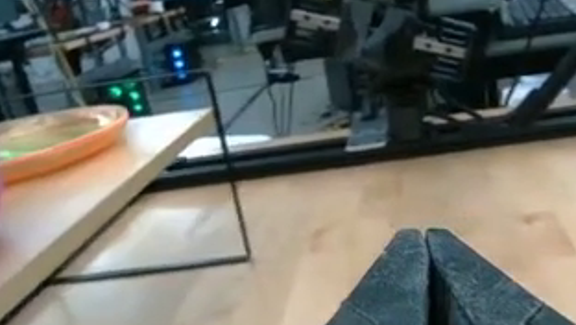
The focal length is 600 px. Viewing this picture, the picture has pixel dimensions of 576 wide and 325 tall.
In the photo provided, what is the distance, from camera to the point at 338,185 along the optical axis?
0.703 metres

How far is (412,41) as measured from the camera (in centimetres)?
55.6

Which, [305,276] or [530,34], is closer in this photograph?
[305,276]

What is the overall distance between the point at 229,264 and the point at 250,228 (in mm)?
78

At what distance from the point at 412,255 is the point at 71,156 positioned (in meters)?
0.370

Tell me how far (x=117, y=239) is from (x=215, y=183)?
0.528 ft

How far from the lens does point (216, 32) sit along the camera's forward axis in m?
4.710

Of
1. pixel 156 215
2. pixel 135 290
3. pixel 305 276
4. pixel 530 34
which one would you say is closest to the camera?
pixel 305 276

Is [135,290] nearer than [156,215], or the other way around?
[135,290]

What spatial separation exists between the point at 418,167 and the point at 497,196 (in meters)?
0.142

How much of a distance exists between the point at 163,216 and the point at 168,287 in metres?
0.185

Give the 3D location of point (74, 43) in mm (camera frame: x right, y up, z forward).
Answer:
(-1521, 862, 4564)

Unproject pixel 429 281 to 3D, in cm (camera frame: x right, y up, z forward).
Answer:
(2.0, -1.7, 8.3)

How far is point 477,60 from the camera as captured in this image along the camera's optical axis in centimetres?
57.0

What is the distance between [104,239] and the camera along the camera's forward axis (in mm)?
696

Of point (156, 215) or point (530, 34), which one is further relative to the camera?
point (530, 34)

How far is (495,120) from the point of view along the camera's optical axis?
2.355ft

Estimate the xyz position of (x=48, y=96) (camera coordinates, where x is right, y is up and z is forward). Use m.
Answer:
(-1.692, 0.470, 4.549)

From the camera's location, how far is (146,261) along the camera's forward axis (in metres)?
0.615

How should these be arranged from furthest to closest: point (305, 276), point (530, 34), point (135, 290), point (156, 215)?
point (530, 34) > point (156, 215) > point (135, 290) > point (305, 276)

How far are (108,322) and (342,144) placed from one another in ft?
1.274

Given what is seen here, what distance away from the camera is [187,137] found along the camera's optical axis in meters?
0.470

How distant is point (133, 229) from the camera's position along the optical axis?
27.66 inches
